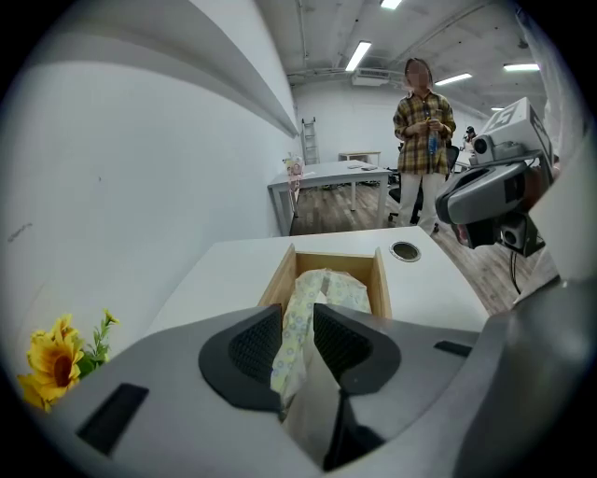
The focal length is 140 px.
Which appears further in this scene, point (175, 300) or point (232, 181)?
point (232, 181)

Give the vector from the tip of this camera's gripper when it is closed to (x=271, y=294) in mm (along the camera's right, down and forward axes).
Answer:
(-36, 9, 37)

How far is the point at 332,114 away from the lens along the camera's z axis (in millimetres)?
3270

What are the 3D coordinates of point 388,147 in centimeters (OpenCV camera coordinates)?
(289.6, -290.3, 357.6)

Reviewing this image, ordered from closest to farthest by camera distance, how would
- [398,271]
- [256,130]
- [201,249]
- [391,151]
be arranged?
[398,271] → [201,249] → [256,130] → [391,151]

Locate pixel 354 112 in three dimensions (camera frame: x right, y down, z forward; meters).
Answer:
(1.660, -3.698, 3.170)

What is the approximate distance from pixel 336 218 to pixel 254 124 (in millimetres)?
1583

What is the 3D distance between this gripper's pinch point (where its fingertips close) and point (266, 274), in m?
0.179

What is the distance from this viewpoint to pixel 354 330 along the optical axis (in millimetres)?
65

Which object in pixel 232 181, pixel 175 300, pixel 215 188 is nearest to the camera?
pixel 175 300

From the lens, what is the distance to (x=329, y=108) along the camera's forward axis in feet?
10.460

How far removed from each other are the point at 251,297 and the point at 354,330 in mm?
207

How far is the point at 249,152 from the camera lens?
0.781 meters

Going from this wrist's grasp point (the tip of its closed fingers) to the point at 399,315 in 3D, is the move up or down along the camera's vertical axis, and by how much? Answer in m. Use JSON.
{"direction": "down", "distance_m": 0.054}

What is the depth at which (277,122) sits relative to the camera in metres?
1.606

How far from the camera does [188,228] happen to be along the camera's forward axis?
34.6 cm

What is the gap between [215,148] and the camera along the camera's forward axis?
46.3 cm

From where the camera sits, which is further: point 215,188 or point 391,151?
point 391,151

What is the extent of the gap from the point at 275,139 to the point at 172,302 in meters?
1.792

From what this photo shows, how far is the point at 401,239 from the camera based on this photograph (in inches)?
11.10

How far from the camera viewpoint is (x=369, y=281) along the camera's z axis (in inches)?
6.62

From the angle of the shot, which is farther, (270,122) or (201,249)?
(270,122)

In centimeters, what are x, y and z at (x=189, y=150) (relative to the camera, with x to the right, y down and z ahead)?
(-34.0, -27.6, 33.9)

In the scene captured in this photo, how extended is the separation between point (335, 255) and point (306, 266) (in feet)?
0.152

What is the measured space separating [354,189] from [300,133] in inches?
114.78

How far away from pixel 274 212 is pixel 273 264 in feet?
3.193

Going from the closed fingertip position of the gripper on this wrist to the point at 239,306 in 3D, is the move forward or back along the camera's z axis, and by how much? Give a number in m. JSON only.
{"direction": "forward", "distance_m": 0.106}
